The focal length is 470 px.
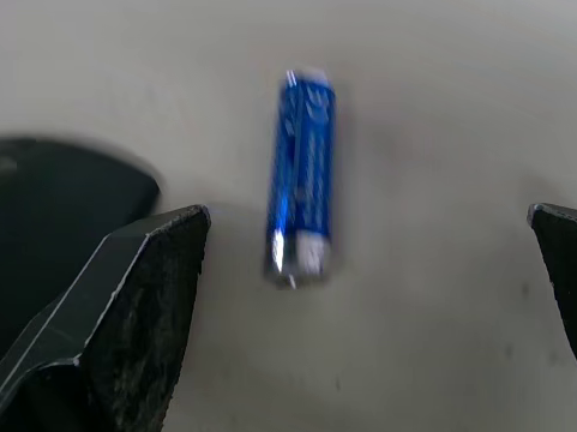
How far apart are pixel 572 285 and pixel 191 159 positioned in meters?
0.085

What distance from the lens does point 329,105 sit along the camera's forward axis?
11.1 cm

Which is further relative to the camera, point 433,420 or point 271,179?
point 271,179

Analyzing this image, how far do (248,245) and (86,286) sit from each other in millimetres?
44

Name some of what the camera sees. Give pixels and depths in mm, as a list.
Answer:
- battery (302, 178): 103 mm

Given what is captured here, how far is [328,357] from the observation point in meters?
0.095

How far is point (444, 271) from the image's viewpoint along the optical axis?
0.100 metres

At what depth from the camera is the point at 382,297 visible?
10.0cm

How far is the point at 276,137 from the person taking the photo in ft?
0.367

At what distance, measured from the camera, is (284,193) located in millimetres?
103

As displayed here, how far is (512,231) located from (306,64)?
6.7 cm

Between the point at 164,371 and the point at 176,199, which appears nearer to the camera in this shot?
the point at 164,371

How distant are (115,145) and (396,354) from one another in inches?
3.15

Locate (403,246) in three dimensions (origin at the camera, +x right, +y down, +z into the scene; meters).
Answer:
(0.026, 0.007, 0.104)

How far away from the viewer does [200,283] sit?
0.331ft

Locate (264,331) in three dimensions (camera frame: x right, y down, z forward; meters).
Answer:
(-0.005, 0.023, 0.097)

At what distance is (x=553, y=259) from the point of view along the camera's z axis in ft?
0.287
